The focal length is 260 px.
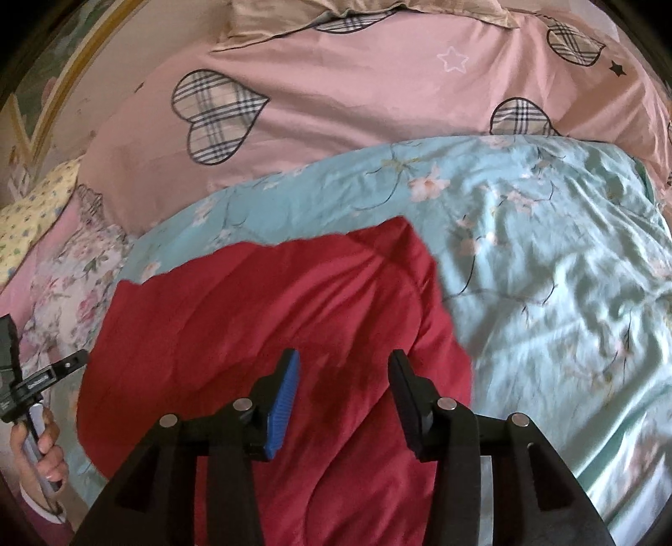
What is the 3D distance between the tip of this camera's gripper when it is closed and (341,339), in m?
0.029

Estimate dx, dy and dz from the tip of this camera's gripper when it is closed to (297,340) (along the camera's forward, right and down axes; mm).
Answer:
(30, -28, -3)

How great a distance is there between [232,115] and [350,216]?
298 mm

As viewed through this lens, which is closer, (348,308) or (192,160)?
(348,308)

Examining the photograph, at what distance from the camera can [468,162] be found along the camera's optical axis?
0.344m

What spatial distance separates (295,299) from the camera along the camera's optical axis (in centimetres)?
17.8

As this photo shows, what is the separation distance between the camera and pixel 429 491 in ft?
0.309

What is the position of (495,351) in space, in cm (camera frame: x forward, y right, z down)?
(19.2, 13.4, 5.5)

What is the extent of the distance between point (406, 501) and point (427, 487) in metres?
0.013

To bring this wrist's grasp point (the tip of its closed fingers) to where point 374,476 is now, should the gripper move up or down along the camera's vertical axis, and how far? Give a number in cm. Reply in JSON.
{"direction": "down", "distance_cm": 5.8}

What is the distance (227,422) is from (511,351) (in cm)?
21.9

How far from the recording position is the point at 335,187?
0.410m

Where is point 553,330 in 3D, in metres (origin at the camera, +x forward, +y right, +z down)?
(0.180, 0.199, 0.040)

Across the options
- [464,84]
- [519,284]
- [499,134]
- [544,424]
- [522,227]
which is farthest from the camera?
[499,134]

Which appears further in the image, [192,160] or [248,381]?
[192,160]

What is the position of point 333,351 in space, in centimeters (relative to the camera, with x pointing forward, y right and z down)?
(15.3, -0.4, 3.9)

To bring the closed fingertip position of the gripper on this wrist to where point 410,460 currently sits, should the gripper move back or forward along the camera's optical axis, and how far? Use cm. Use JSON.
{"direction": "back", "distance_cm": 2.3}

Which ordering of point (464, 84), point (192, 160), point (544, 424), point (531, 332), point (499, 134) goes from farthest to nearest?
point (192, 160)
point (499, 134)
point (464, 84)
point (531, 332)
point (544, 424)

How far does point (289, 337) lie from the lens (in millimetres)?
161

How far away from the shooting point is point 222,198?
0.483m

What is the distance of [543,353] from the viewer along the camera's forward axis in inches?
6.81

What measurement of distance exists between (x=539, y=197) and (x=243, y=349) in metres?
0.420

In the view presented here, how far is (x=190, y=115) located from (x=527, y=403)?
2.126 ft

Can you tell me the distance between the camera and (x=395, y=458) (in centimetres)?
10.8

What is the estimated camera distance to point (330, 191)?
1.350ft

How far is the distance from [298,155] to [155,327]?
393 mm

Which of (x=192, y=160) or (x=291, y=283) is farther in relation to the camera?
(x=192, y=160)
